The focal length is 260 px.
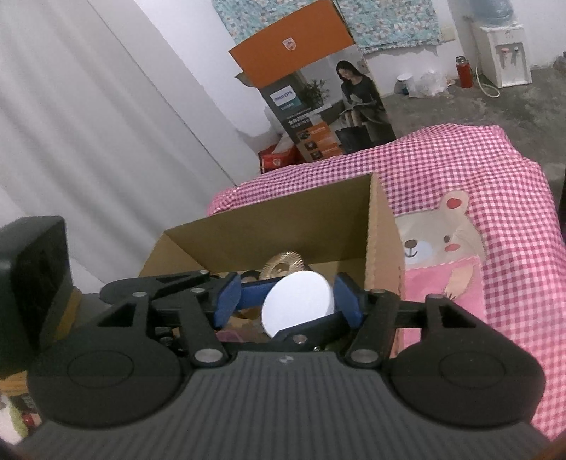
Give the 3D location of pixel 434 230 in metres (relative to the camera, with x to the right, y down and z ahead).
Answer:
(0.160, 0.016, 0.258)

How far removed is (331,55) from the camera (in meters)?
0.857

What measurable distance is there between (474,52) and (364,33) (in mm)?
702

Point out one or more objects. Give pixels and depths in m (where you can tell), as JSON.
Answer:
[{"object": "open cardboard box", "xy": [269, 226], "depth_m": 0.282}, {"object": "round white jar", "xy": [299, 301]}, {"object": "gold ribbed disc", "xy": [283, 265], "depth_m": 0.282}, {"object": "pink checked cloth", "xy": [495, 184], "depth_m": 0.237}]

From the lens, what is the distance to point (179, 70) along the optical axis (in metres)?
1.195

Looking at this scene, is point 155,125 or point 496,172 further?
point 155,125

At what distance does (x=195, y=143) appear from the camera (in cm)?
151.4

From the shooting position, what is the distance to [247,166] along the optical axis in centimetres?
161.0

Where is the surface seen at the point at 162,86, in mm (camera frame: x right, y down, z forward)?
(-731, -755, 1283)

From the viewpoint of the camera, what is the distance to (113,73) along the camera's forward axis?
105.3 centimetres

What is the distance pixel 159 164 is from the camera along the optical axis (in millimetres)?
1283

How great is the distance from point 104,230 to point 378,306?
1.293 meters

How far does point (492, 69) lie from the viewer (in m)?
0.949

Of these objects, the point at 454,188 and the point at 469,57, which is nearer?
the point at 454,188

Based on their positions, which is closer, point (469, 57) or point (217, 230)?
point (217, 230)

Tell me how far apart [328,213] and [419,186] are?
0.151 meters

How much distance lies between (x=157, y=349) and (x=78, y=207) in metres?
1.264

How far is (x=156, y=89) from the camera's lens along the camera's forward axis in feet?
4.275
